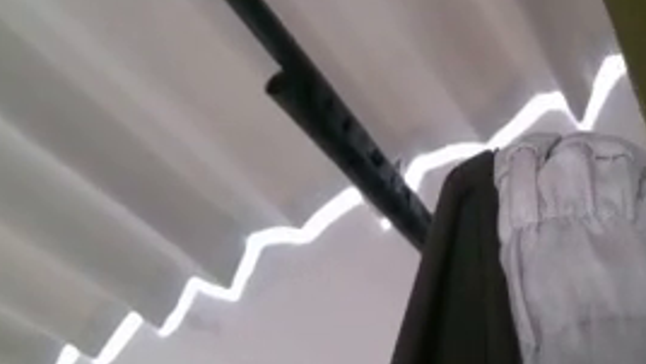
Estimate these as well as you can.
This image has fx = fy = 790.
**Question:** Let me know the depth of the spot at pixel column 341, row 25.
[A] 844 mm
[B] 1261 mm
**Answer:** [B] 1261 mm

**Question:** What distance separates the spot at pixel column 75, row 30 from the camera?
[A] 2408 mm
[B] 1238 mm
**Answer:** [B] 1238 mm

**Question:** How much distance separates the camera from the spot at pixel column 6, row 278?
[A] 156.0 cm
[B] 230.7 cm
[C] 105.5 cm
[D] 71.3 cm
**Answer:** [A] 156.0 cm

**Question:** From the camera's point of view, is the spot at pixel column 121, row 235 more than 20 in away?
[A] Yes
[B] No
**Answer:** [A] Yes

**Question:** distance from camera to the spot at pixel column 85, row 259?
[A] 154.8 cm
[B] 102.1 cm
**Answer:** [A] 154.8 cm

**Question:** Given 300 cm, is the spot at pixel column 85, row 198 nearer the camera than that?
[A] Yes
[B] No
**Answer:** [A] Yes

